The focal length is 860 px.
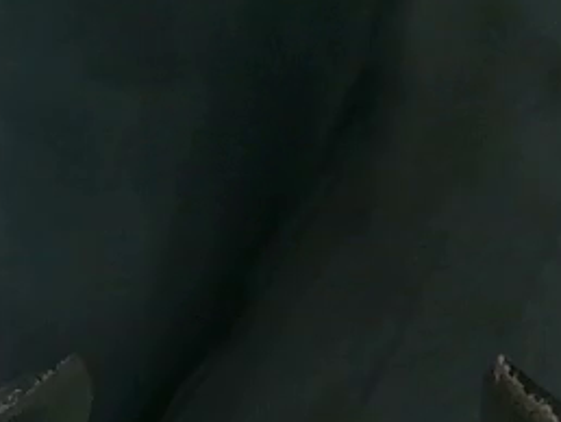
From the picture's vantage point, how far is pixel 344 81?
20.7cm

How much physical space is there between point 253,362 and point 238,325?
0.038 feet

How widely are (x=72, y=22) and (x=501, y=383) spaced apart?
112mm

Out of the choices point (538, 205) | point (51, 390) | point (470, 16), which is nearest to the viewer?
point (51, 390)

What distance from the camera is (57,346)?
0.207 meters

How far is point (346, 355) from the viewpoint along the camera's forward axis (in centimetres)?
23.7

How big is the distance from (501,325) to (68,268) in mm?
129

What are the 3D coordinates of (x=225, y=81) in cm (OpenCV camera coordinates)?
(-1.2, -2.9, 19.7)

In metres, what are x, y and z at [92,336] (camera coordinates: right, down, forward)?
(-0.046, 0.031, 0.209)

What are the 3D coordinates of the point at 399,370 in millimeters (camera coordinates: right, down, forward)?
(35, 47, 245)

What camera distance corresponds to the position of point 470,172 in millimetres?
230

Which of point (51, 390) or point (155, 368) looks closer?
point (51, 390)

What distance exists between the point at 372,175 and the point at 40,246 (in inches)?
3.30

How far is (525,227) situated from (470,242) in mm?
18

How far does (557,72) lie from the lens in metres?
0.225

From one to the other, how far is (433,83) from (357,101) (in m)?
0.021

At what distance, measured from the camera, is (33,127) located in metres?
0.185

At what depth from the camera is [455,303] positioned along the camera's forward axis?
24.4 cm

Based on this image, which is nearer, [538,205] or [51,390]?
[51,390]

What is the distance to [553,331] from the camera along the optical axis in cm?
26.2

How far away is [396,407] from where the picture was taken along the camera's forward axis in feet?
0.819

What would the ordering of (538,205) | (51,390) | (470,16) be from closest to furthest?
(51,390)
(470,16)
(538,205)
